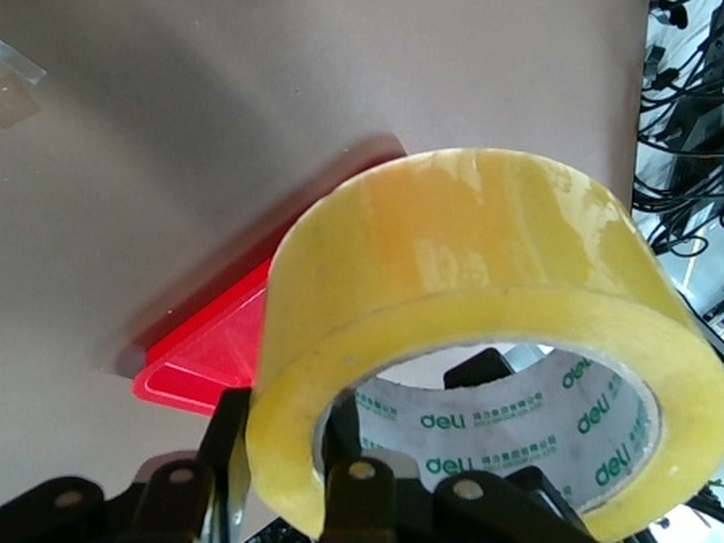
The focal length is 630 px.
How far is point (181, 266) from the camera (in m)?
0.518
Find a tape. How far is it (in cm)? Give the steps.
Location: (445, 248)
Edges: (264, 340), (710, 349)
Size in pixels = √((710 − 264)² + (349 − 340)²) = 446 px
Real size ≈ 9.1 cm
Distance from the camera = focal length × real size / size in pixels = 630 × 9.1 / 446 = 12.9 cm
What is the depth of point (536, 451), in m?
0.178
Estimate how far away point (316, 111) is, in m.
0.465
